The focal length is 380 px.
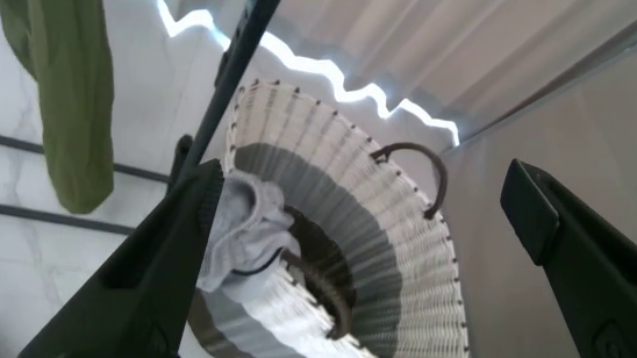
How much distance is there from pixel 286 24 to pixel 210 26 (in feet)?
0.77

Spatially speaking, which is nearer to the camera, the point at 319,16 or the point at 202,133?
the point at 202,133

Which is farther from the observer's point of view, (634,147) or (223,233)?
(634,147)

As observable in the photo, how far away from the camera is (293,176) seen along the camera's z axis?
77.6cm

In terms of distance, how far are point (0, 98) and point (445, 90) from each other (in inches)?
50.87

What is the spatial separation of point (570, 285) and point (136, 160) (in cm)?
93.5

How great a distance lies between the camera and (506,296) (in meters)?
1.06

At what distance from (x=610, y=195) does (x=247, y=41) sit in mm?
956

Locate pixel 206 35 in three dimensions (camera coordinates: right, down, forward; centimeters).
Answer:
(-34.4, -44.3, 117.1)

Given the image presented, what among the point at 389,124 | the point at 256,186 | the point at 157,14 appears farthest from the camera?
the point at 389,124

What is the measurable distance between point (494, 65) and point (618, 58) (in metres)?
0.35

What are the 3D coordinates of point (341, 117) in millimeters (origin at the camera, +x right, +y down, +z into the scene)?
(39, -103, 632)

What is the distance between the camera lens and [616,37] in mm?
1105

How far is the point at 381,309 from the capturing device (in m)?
0.73

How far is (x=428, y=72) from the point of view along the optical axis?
4.186 ft

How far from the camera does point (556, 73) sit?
124.9 cm

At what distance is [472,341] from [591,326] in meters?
1.15

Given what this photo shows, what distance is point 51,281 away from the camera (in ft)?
2.37

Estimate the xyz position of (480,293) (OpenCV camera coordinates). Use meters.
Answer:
(0.501, 0.353, 1.130)

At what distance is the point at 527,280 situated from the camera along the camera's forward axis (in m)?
1.02

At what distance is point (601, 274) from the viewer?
0.389 ft

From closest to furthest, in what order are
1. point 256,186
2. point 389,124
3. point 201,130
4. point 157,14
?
point 256,186, point 201,130, point 157,14, point 389,124

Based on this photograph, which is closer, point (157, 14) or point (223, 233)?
point (223, 233)
